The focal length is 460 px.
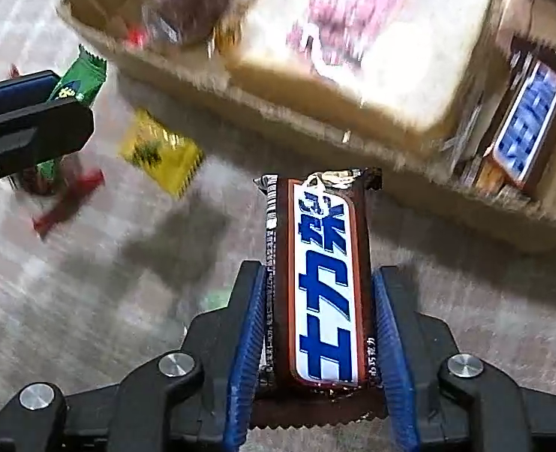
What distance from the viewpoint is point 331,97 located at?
175 millimetres

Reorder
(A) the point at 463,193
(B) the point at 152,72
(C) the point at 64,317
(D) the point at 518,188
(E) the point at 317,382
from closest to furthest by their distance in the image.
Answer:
1. (E) the point at 317,382
2. (A) the point at 463,193
3. (D) the point at 518,188
4. (B) the point at 152,72
5. (C) the point at 64,317

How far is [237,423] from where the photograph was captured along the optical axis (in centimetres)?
7.6

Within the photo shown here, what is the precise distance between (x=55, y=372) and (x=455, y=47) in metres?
0.25

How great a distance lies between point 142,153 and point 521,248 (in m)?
0.18

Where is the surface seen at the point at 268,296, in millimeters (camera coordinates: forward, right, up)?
(117, -2, -18)

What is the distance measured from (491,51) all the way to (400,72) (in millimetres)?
45

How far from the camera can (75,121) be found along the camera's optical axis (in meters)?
0.14

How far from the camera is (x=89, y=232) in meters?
0.24

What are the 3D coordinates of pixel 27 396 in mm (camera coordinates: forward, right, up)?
(72, -46, -32)

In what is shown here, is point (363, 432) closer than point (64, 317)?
Yes

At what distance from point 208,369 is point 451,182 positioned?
8.3cm

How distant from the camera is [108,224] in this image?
23.4 centimetres

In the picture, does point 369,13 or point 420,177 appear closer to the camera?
point 420,177

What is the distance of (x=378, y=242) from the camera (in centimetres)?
19.2

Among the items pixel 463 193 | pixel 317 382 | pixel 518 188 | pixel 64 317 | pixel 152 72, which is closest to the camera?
pixel 317 382

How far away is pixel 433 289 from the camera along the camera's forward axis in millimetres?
181

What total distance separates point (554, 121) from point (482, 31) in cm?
4.6

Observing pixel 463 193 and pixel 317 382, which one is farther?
pixel 463 193

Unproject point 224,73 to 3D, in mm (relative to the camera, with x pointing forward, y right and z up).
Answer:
(200, -25, 68)

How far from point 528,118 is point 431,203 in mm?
52

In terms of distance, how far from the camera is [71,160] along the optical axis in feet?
0.81

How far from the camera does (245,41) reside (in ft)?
0.61
